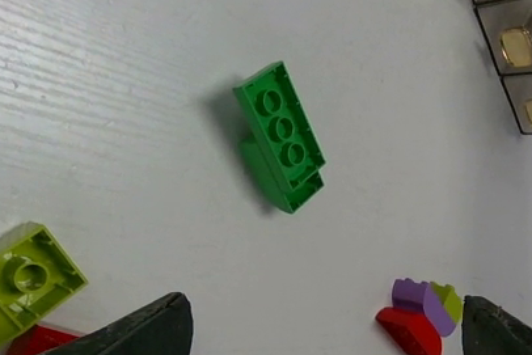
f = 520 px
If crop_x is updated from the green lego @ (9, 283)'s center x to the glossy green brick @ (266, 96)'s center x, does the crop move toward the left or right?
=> Right
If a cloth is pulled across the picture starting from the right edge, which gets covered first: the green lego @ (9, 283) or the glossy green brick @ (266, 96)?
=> The glossy green brick
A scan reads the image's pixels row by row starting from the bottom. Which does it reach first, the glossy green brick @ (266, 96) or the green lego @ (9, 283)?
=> The green lego
